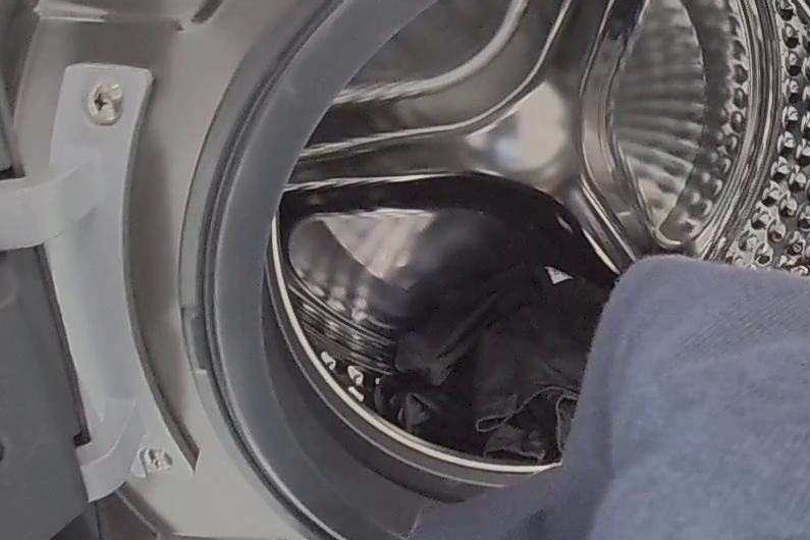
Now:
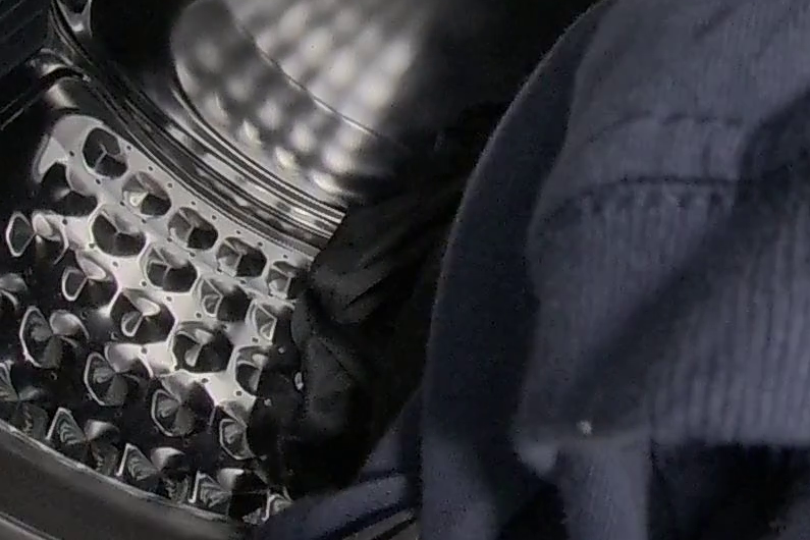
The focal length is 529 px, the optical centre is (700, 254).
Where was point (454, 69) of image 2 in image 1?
[459, 261]
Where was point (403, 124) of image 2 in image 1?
[429, 290]
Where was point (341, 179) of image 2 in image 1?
[390, 321]
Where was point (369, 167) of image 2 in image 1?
[407, 314]
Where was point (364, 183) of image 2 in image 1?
[403, 323]
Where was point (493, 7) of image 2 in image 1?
[480, 232]
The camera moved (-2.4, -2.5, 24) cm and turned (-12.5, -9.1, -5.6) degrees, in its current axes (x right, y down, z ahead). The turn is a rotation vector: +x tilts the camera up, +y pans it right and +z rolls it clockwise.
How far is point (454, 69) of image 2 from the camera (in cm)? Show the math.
Match in image 1: (459, 261)
Lens distortion: too large to triangulate
Depth ≈ 22.3 cm
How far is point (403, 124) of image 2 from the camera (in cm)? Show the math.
Match in image 1: (429, 290)
Lens distortion: too large to triangulate
Depth ≈ 23.7 cm
